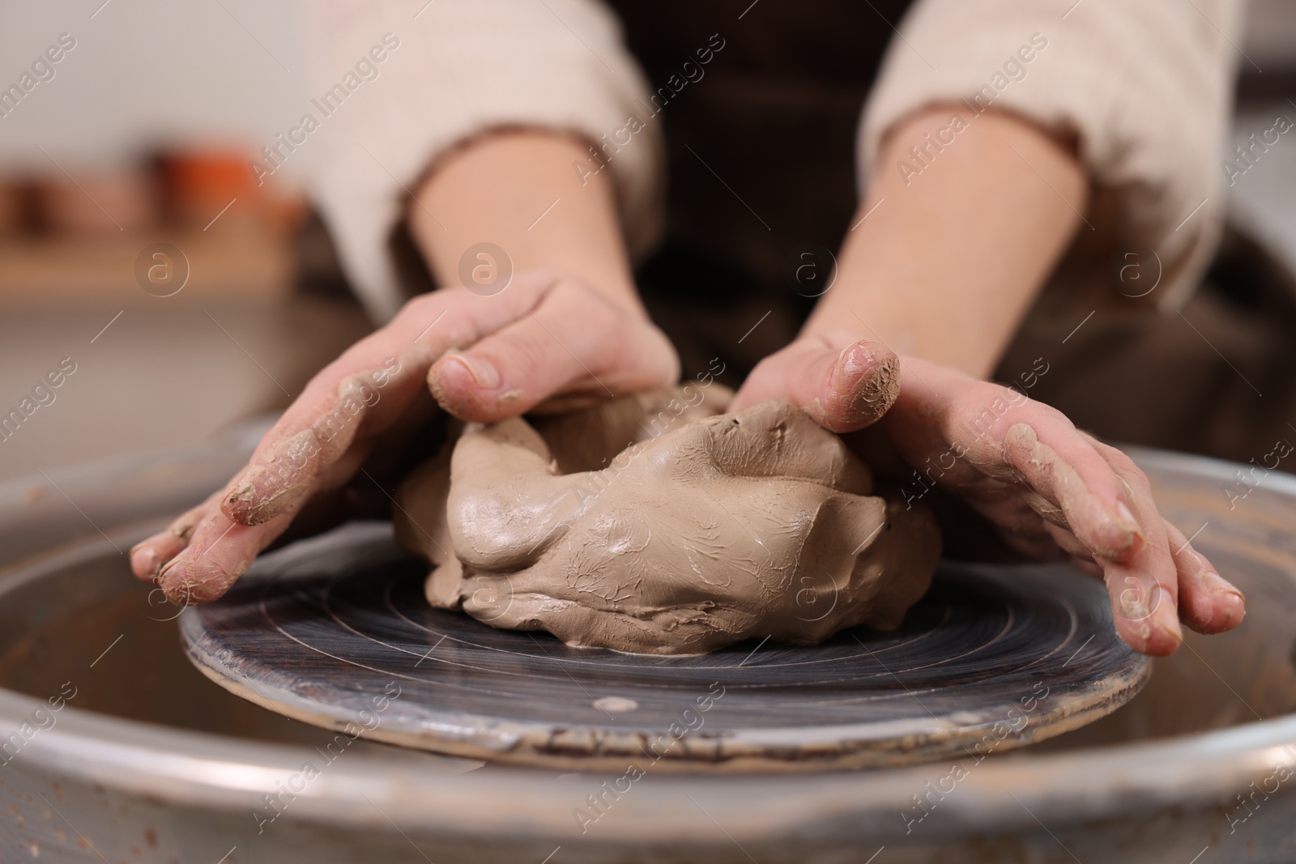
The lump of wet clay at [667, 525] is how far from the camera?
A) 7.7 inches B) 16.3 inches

B

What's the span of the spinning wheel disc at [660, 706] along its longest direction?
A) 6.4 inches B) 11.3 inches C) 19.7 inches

B

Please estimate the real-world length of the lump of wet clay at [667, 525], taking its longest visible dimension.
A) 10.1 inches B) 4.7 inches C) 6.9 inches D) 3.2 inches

C

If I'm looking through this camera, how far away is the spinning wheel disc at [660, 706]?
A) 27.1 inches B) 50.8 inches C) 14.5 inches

C

